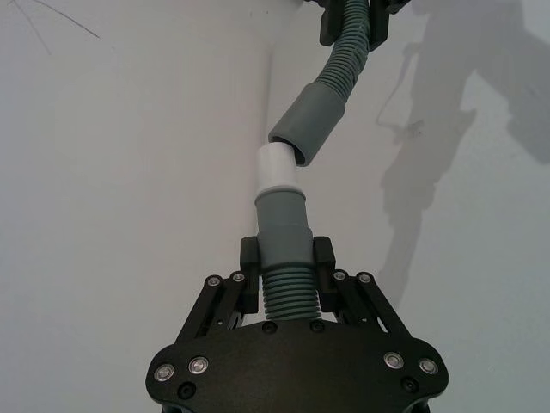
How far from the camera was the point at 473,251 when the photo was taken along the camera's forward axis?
0.237 metres

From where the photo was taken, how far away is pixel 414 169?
29.9 cm

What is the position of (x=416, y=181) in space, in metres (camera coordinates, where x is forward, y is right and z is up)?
(0.294, 0.124, 0.023)

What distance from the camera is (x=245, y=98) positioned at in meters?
0.639

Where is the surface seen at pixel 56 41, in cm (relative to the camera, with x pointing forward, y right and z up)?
(49.1, -32.0, 24.4)

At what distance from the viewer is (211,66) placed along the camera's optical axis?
617mm

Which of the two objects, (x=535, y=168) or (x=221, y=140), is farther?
(x=221, y=140)

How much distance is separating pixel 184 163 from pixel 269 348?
18.74 inches

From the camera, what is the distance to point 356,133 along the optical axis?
0.378 meters

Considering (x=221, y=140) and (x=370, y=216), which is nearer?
(x=370, y=216)

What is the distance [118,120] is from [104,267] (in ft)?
0.711

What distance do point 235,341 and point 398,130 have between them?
0.933 feet

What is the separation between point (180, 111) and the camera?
561mm

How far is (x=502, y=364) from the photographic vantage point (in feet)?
0.643

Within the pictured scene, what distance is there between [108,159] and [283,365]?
0.457 metres

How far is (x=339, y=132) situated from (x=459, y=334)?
0.254m

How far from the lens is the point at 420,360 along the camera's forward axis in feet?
0.326

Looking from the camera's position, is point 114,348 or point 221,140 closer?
point 114,348

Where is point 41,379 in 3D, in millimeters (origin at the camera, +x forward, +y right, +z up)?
(369, -256, -188)

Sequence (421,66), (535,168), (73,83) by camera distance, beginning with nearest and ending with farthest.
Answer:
1. (535,168)
2. (421,66)
3. (73,83)

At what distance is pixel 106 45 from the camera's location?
52.5cm

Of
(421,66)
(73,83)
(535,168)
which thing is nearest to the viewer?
(535,168)

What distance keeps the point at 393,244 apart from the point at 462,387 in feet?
0.391
